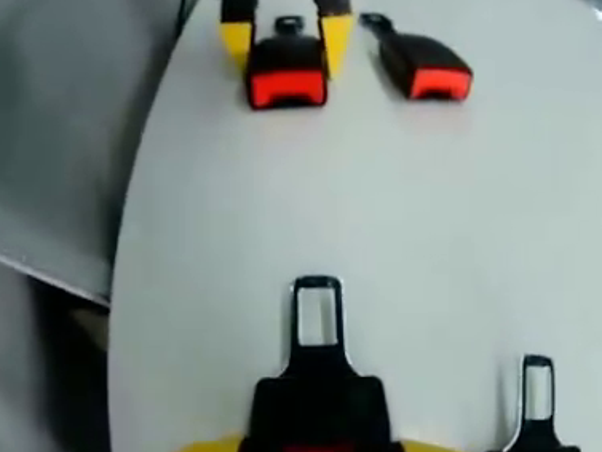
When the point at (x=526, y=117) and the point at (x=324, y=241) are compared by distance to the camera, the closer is the point at (x=324, y=241).
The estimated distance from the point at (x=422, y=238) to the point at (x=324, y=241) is 4.9 centimeters.
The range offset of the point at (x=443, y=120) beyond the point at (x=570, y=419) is 10.1 centimeters.
